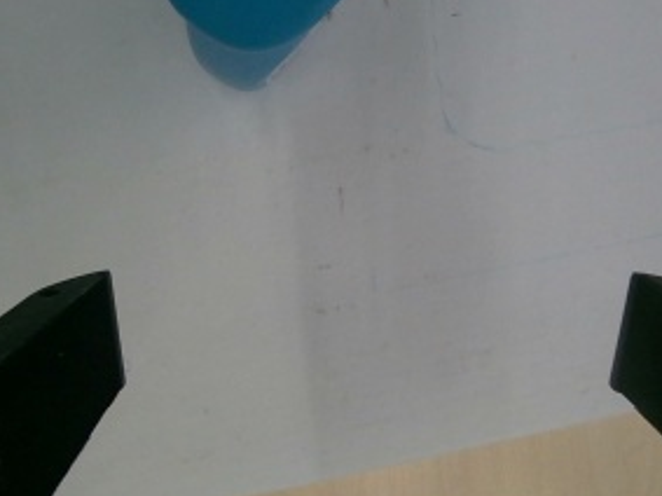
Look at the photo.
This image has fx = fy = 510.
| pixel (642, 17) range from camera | 294 millimetres |
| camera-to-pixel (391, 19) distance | 271 millimetres |
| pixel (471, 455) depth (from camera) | 339 millimetres |
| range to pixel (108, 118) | 258 millimetres |
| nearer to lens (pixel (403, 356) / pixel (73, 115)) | Pixel (73, 115) |
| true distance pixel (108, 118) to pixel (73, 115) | 17 millimetres |
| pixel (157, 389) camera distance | 293 millimetres |
